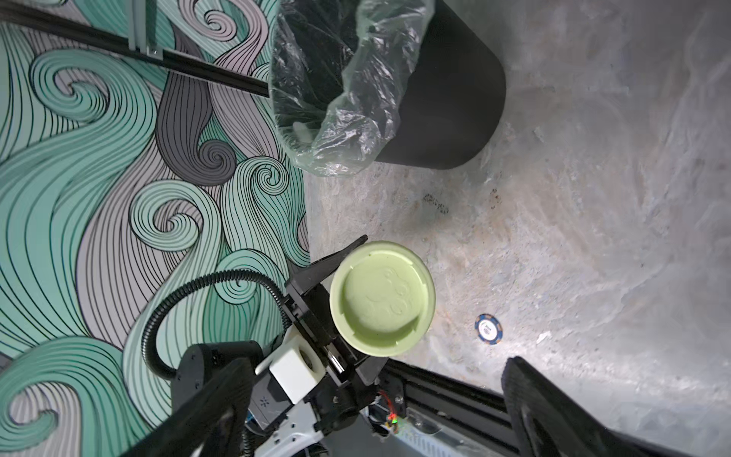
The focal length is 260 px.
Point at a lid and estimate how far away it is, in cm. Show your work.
Pixel: (382, 291)
Opposite edges: (348, 342), (417, 255)
Span in the image = √((417 - 348)² + (342 - 255)²) = 111 px
Real span ≈ 7.8 cm
Depth = focal length · real span / span in the image = 260 · 7.8 / 111 = 18.3 cm
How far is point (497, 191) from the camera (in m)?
0.365
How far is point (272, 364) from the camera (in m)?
0.174
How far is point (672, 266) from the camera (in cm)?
24.5
